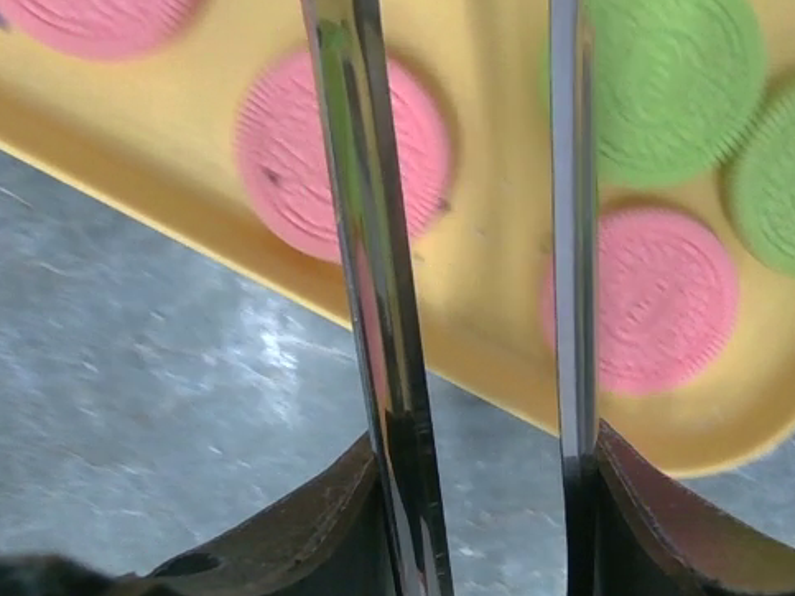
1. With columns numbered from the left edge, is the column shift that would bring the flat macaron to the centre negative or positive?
Negative
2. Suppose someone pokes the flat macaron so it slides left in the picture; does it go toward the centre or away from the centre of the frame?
Toward the centre
